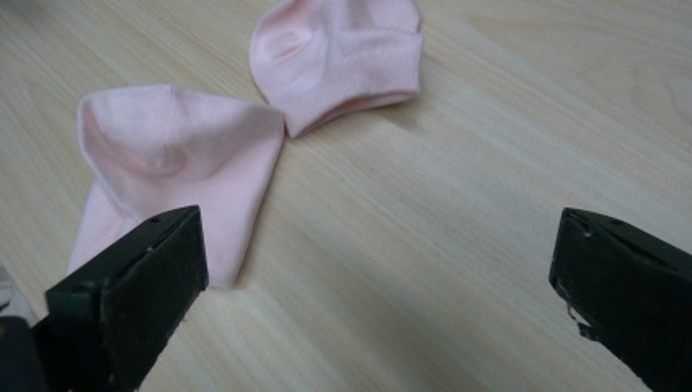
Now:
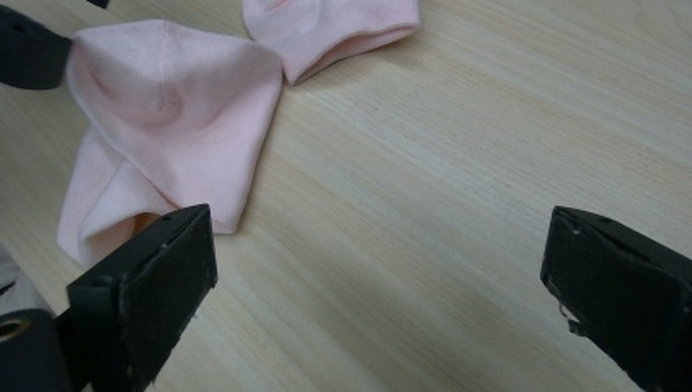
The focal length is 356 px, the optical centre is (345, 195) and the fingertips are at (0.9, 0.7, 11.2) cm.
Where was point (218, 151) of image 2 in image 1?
[220, 205]
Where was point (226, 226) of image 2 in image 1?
[224, 282]
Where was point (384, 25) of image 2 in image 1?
[385, 89]
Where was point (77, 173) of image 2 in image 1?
[85, 224]
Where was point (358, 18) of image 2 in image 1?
[360, 81]
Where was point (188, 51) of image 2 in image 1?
[193, 114]
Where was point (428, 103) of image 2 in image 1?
[424, 167]
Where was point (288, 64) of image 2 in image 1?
[290, 120]
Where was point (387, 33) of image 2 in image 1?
[388, 95]
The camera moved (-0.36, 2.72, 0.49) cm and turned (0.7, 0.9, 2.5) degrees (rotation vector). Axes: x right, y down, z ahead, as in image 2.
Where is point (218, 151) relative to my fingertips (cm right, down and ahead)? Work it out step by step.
Match in image 1: (220, 205)
Lens distortion: small
Corrected for the turn = (220, 205) rotated by (-0.7, -0.9, -2.5) degrees = (214, 215)
Disparity in y = 215 − 151 = 64 px
Pixels from centre = 215 − 195 = 20 px
Depth = (focal length × move down − pixels from centre × move ahead) ÷ disparity = (356 × 2.72 − 20 × 0.49) ÷ 64 = (968.32 − 9.8) ÷ 64 = 958.52 ÷ 64 = 15.0 cm
Right of the camera = (x − centre x) × depth ÷ focal length = (218 − 345) × 15.0 ÷ 356 = -5.4 cm
Down from the camera = (y − centre y) × depth ÷ focal length = (151 − 195) × 15.0 ÷ 356 = -1.9 cm
Offset = (right, down, depth) − fingertips = (-5.4, -1.9, 15.0) − (0.9, 0.7, 11.2) = (-6.3, -2.6, 3.8) cm
Would closing now pinch that exact spot? no
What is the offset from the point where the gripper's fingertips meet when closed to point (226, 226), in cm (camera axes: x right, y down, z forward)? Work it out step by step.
Match in image 1: (224, 282)
Lens distortion: small
Corrected for the turn = (224, 282) rotated by (-0.7, -0.9, -2.5) degrees = (221, 292)
Disparity in y = 292 − 226 = 66 px
Pixels from centre = 292 − 195 = 97 px
Depth = (focal length × move down − pixels from centre × move ahead) ÷ disparity = (356 × 2.72 − 97 × 0.49) ÷ 66 = (968.32 − 47.53) ÷ 66 = 920.79 ÷ 66 = 14.0 cm
Right of the camera = (x − centre x) × depth ÷ focal length = (226 − 345) × 14.0 ÷ 356 = -4.7 cm
Down from the camera = (y − centre y) × depth ÷ focal length = (226 − 195) × 14.0 ÷ 356 = 1.2 cm
Offset = (right, down, depth) − fingertips = (-4.7, 1.2, 14.0) − (0.9, 0.7, 11.2) = (-5.6, 0.5, 2.8) cm
Would closing now pinch that exact spot? no
